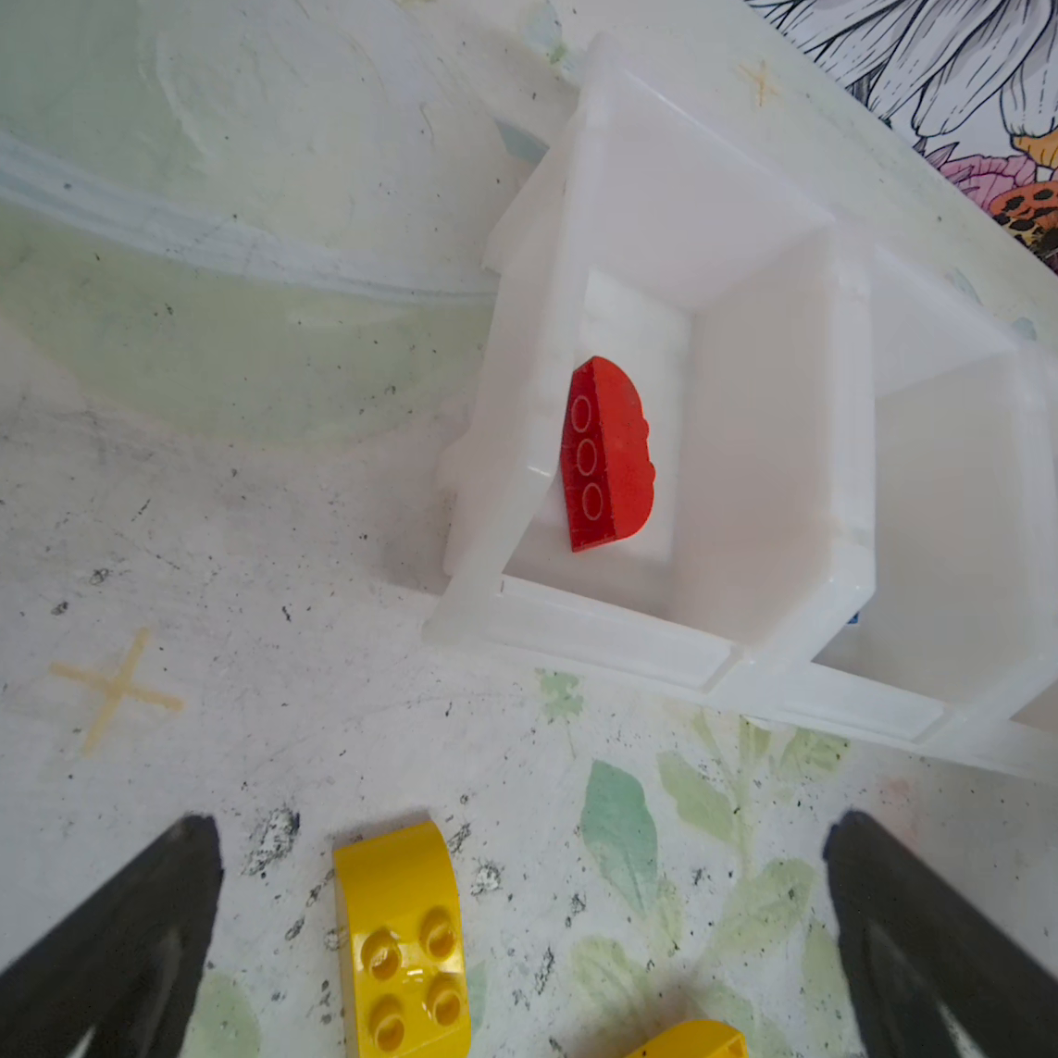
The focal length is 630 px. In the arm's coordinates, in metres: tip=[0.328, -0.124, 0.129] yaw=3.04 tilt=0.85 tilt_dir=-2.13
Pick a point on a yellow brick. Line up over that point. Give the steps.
Yellow brick: pixel (406, 955)
Where the gripper would land: (349, 771)
Offset right in the image: about 0.016 m
Offset up in the image: about -0.044 m
Image right, in the arm's axes = (cos(yaw), sin(yaw)) = (cos(3.04), sin(3.04)) = (-0.995, 0.101)
Image up, in the arm's axes = (-sin(yaw), cos(yaw)) = (-0.101, -0.995)
Move = offset right * image right + offset up * image up = 0.016 * (-0.995, 0.101) + (-0.044) * (-0.101, -0.995) = (-0.011, 0.045) m
Goal = tip + move = (0.328, -0.124) + (-0.011, 0.045) = (0.317, -0.079) m
Length of the move = sqrt((-0.011)^2 + 0.045^2) = 0.046 m
Already lined up (within 0.02 m)? 0.046 >= 0.02, so no
